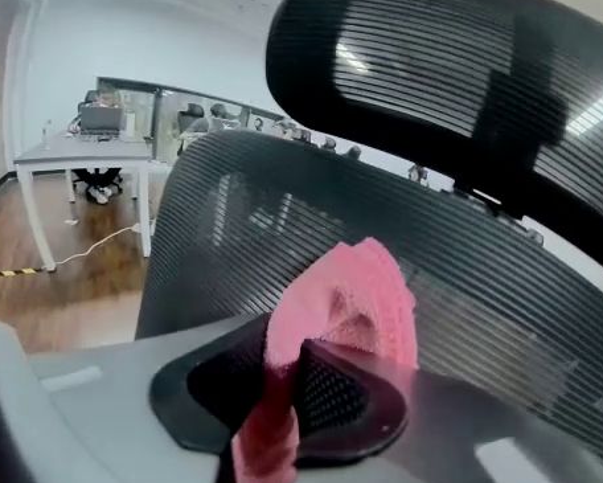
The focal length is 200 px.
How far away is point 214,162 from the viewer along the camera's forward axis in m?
0.150

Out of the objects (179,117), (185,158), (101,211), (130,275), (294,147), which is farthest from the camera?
(179,117)

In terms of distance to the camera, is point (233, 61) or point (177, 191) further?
point (233, 61)

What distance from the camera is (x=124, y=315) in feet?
2.722

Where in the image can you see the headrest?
(482, 73)

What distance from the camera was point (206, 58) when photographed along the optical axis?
6.917 feet

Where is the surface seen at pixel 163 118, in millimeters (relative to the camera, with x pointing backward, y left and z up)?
(-2357, 2154, 1900)

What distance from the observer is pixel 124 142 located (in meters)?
0.989

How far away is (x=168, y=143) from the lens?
2.651 m

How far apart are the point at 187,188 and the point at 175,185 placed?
0.73 inches

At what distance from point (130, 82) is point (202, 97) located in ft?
3.841

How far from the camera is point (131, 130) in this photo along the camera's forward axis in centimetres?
119.7

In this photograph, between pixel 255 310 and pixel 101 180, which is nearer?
pixel 255 310

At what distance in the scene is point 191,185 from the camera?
158mm

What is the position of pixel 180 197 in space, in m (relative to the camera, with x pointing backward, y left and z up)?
(-0.161, 0.111, 0.039)

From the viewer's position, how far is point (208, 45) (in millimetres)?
1980

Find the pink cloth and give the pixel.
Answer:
(343, 303)

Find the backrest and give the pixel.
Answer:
(495, 285)

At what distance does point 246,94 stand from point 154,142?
1.810 metres

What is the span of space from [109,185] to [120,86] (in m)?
1.552
